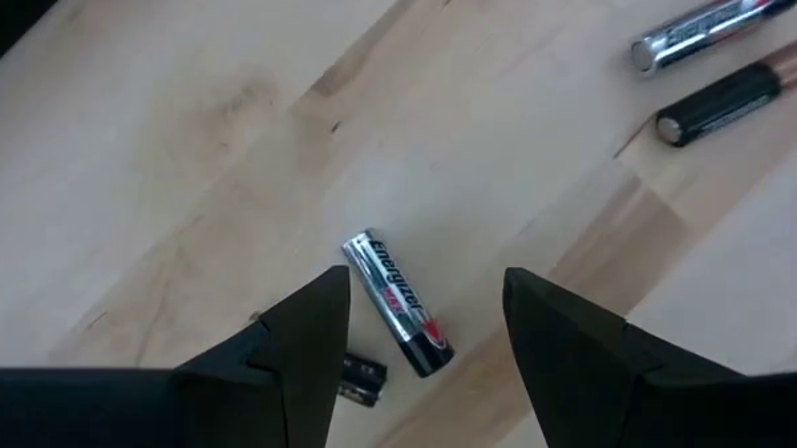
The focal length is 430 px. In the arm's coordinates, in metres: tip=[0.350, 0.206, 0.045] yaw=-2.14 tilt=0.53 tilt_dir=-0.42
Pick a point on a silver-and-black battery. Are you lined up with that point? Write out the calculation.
Silver-and-black battery: pixel (397, 302)
Spot straight below the gripper: (431, 288)
Error right in the image ≈ -0.010 m
Error up in the image ≈ -0.004 m
Image right, in the arm's axes = (cos(yaw), sin(yaw)) = (cos(-2.14), sin(-2.14)) = (-0.539, -0.842)
Image up, in the arm's axes = (-sin(yaw), cos(yaw)) = (0.842, -0.539)
Move = error right * image right + error up * image up = -0.010 * (-0.539, -0.842) + (-0.004) * (0.842, -0.539) = (0.002, 0.011) m
Target = tip + move = (0.350, 0.206) + (0.002, 0.011) = (0.352, 0.217) m
Distance to move = sqrt(0.002^2 + 0.011^2) = 0.011 m
Lined up (within 0.02 m)? 0.011 < 0.02, so yes
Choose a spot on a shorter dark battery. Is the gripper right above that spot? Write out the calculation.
Shorter dark battery: pixel (360, 375)
Spot straight below the gripper: (431, 288)
Error right in the image ≈ -0.023 m
Error up in the image ≈ -0.028 m
Image right, in the arm's axes = (cos(yaw), sin(yaw)) = (cos(-2.14), sin(-2.14)) = (-0.539, -0.842)
Image up, in the arm's axes = (-sin(yaw), cos(yaw)) = (0.842, -0.539)
Move = error right * image right + error up * image up = -0.023 * (-0.539, -0.842) + (-0.028) * (0.842, -0.539) = (-0.011, 0.034) m
Target = tip + move = (0.350, 0.206) + (-0.011, 0.034) = (0.339, 0.240) m
Distance to move = sqrt((-0.011)^2 + 0.034^2) = 0.036 m
Lined up (within 0.02 m)? 0.036 >= 0.02, so no
